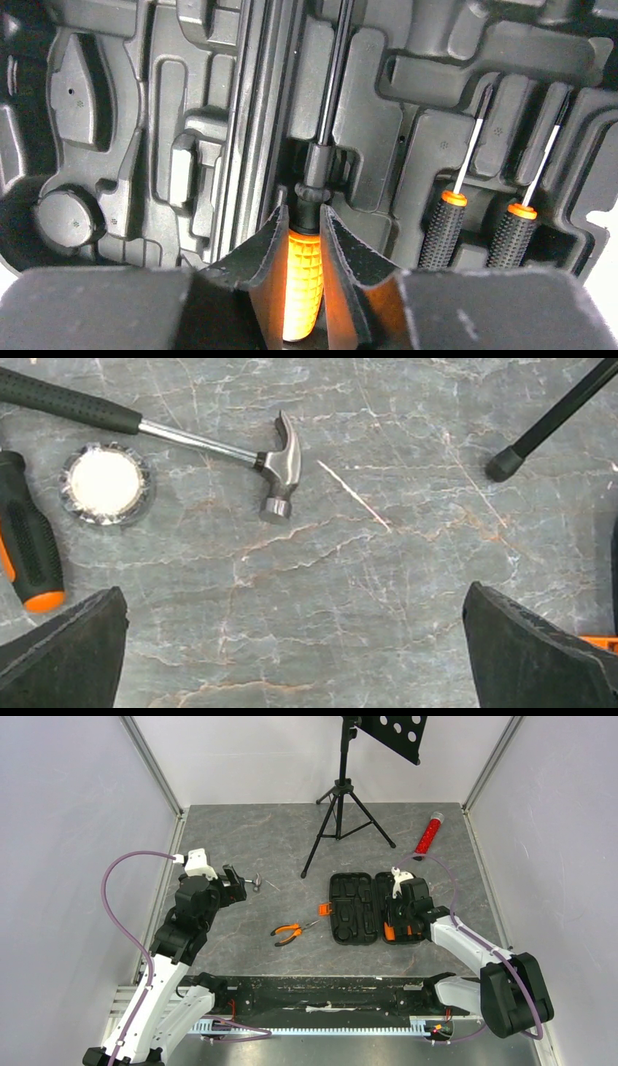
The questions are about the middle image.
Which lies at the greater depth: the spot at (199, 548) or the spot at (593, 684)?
The spot at (199, 548)
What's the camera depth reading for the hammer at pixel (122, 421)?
Around 373 mm
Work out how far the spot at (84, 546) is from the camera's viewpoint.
Around 364 mm
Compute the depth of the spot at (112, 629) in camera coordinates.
Around 137 mm
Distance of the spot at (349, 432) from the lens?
Around 428 mm
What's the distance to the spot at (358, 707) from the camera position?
Around 374 mm
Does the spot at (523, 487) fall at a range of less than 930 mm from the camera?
Yep
